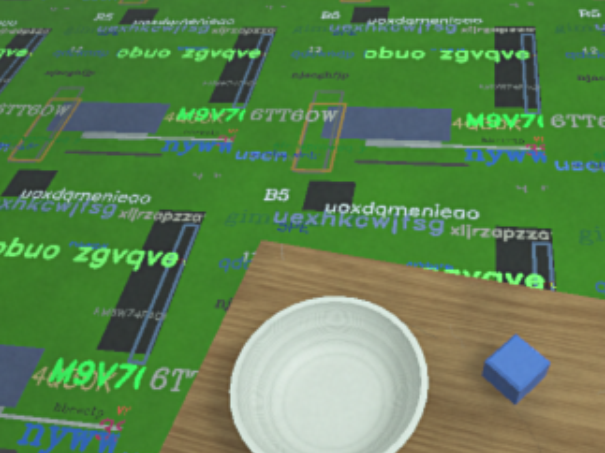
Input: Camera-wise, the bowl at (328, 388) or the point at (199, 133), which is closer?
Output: The bowl at (328, 388).
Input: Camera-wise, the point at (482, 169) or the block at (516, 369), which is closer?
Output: The block at (516, 369).
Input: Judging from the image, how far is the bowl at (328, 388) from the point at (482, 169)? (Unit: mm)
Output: Approximately 179 millimetres.
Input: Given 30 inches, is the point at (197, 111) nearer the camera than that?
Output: Yes.
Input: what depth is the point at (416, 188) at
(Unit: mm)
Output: Approximately 365 millimetres.
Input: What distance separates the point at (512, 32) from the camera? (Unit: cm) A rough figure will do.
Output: Approximately 46 centimetres.
